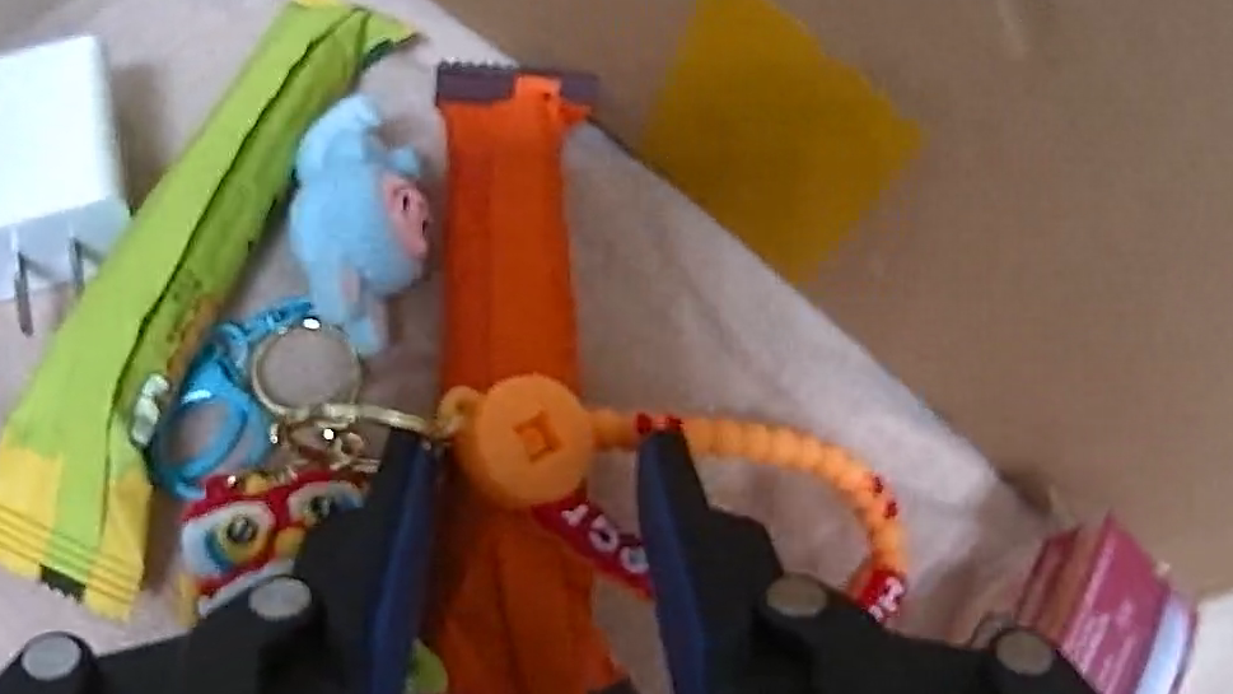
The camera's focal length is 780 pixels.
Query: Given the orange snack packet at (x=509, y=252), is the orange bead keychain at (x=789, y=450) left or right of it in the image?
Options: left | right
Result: right
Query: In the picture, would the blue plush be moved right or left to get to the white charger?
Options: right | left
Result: left
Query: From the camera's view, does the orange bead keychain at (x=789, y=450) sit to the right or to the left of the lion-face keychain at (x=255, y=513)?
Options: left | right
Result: right
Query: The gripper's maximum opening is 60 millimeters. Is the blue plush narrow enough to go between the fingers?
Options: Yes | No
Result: Yes
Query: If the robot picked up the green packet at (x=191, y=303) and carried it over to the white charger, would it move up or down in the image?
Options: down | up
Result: up
